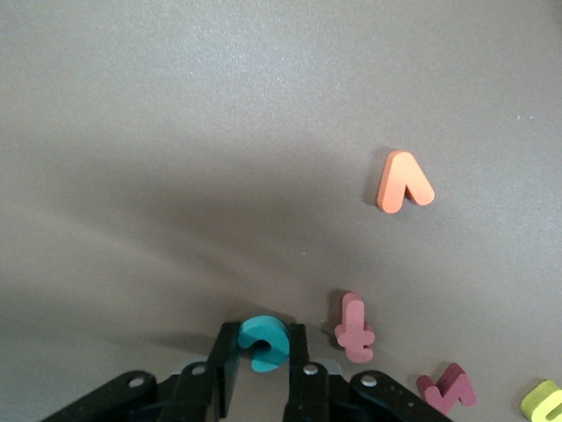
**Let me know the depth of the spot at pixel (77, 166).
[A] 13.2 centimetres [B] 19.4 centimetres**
[A] 13.2 centimetres

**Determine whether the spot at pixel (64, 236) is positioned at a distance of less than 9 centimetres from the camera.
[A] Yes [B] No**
[B] No

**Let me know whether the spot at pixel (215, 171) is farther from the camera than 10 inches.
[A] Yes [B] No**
[B] No

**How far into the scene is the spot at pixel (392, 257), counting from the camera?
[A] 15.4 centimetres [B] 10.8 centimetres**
[A] 15.4 centimetres

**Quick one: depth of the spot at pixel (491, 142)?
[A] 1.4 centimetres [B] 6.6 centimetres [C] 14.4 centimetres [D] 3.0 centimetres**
[C] 14.4 centimetres

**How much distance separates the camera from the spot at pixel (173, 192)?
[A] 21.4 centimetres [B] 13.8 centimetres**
[B] 13.8 centimetres

